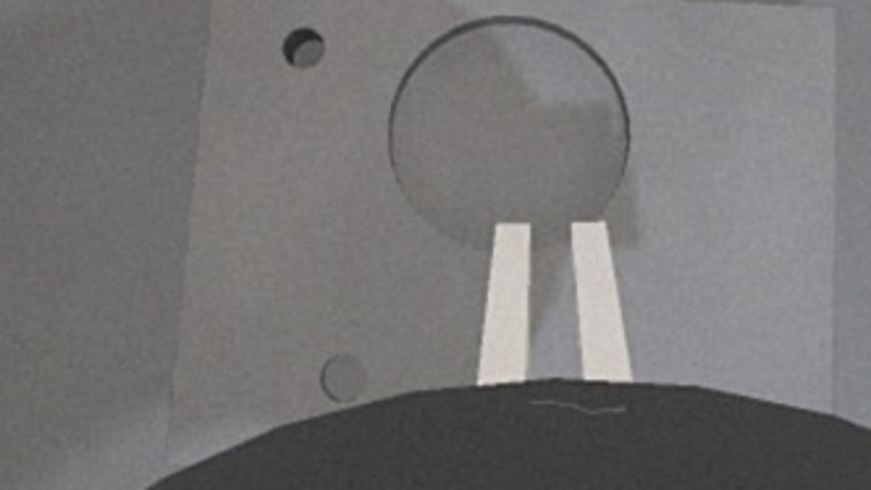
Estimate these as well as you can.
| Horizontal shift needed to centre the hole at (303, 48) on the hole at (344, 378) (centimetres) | 6.5 |
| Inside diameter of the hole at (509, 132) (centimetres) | 4.8 |
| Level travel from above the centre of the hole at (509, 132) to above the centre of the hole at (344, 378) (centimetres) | 5.6 |
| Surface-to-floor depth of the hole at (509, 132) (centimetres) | 0.6 |
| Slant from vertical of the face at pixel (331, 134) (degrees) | 90 |
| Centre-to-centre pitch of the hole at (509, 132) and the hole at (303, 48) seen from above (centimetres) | 4.4 |
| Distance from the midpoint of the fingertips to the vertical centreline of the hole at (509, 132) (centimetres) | 2.5 |
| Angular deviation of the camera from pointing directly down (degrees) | 6 |
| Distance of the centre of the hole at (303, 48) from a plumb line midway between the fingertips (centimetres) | 6.3 |
